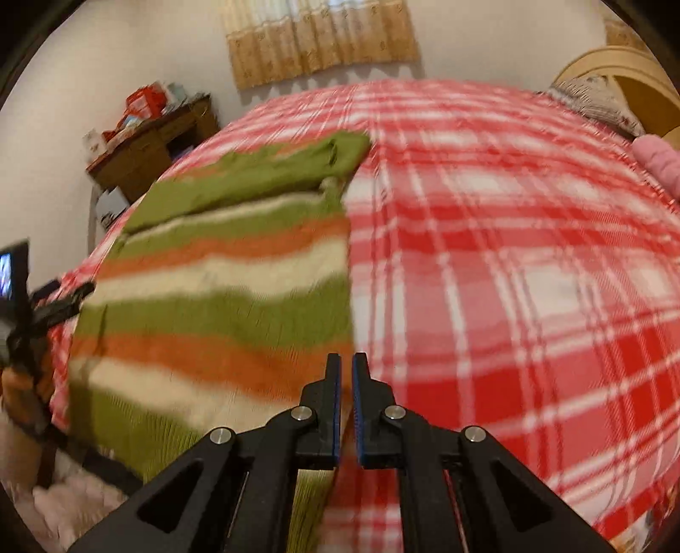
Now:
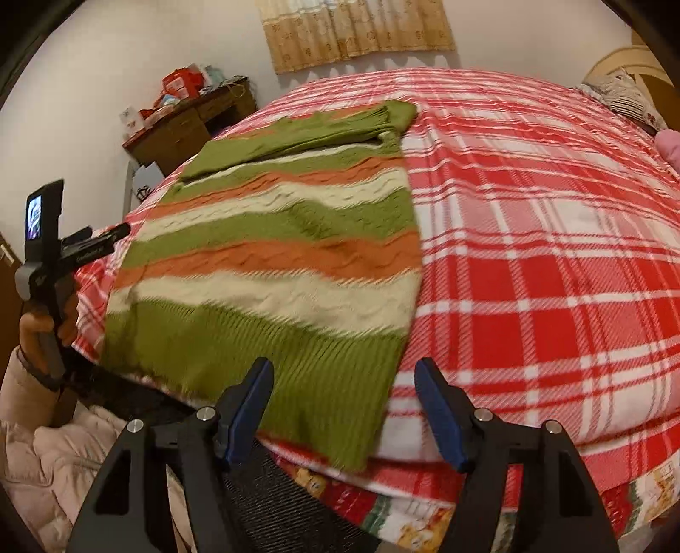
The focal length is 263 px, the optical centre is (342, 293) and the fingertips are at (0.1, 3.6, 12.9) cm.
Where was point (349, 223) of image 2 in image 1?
[276, 322]
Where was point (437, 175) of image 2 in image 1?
[384, 245]
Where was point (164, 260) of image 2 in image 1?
[111, 336]
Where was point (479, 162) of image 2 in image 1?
[436, 218]
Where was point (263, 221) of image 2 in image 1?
[193, 310]
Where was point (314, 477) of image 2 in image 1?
out of view
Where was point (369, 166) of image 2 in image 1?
[305, 233]
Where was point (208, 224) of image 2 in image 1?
[145, 301]
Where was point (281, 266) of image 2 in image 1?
[209, 375]
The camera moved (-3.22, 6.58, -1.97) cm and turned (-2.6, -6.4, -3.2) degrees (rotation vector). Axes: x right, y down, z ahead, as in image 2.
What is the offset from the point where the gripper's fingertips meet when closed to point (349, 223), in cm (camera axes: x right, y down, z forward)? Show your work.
Same point in image 1: (276, 322)
Lens distortion: small
With the camera's turn undone = (276, 322) rotated by (2.6, 6.4, 3.2) degrees = (306, 307)
Parallax in y = 307 − 223 = 84 px
Pixels from centre = 307 − 293 = 14 px
Depth = (focal length × move down − pixels from centre × move ahead) ÷ parallax = (263 × 6.58 − 14 × (-1.97)) ÷ 84 = (1730.54 − (-27.58)) ÷ 84 = 1758.12 ÷ 84 = 20.9 cm
Right of the camera = (x − centre x) × depth ÷ focal length = (349 − 342) × 20.9 ÷ 263 = 0.6 cm
Down from the camera = (y − centre y) × depth ÷ focal length = (223 − 293) × 20.9 ÷ 263 = -5.6 cm
Offset = (right, down, depth) − fingertips = (0.6, -5.6, 20.9) − (0.1, 3.6, 12.9) = (0.5, -9.2, 8.0) cm
Is that point where the fingertips would close? no
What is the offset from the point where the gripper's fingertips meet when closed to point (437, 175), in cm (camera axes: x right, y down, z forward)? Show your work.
Same point in image 1: (384, 245)
Lens distortion: too large to triangulate
Depth ≈ 22.0 cm
Right of the camera ≈ 9.1 cm
Down from the camera ≈ -11.2 cm
Offset = (right, down, depth) − fingertips = (9.1, -11.2, 22.0) − (0.1, 3.6, 12.9) = (9.0, -14.8, 9.1) cm
Is that point where the fingertips would close? no
